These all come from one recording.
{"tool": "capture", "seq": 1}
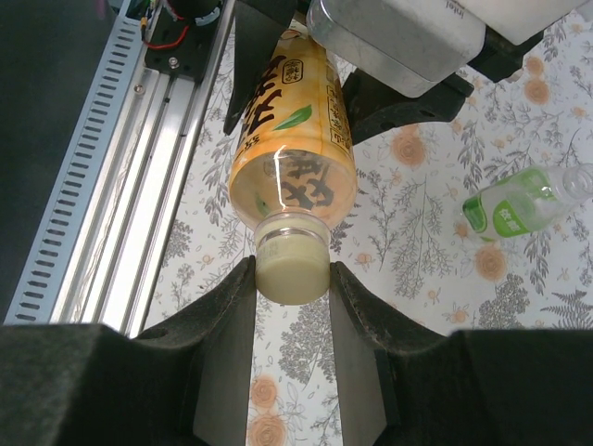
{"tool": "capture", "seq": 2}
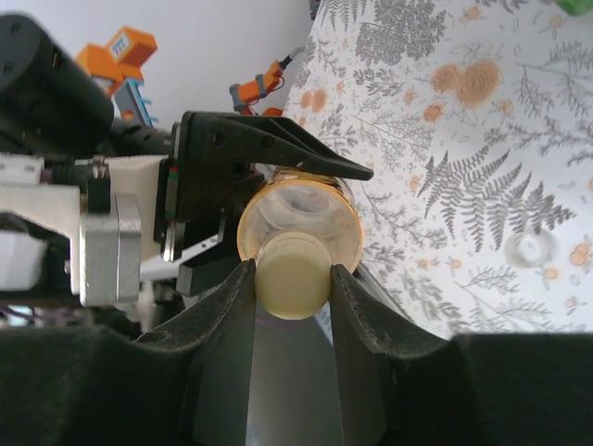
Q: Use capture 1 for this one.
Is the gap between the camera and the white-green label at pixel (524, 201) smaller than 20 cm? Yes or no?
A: no
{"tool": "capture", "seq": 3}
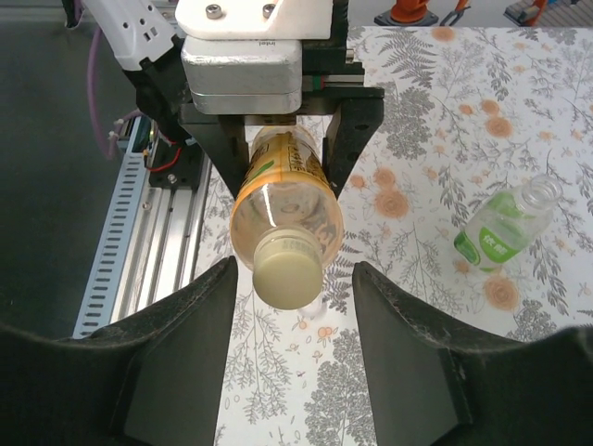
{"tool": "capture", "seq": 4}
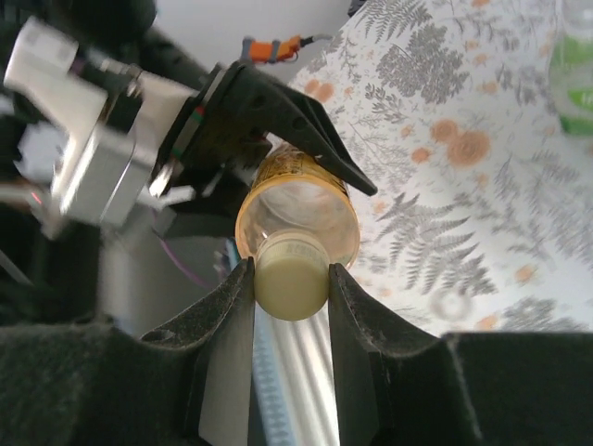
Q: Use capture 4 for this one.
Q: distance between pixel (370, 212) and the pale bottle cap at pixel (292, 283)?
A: approximately 37.1 cm
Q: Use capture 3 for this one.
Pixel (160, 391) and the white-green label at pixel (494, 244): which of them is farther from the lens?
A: the white-green label at pixel (494, 244)
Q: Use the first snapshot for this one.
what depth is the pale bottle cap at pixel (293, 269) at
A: approximately 13.7 cm
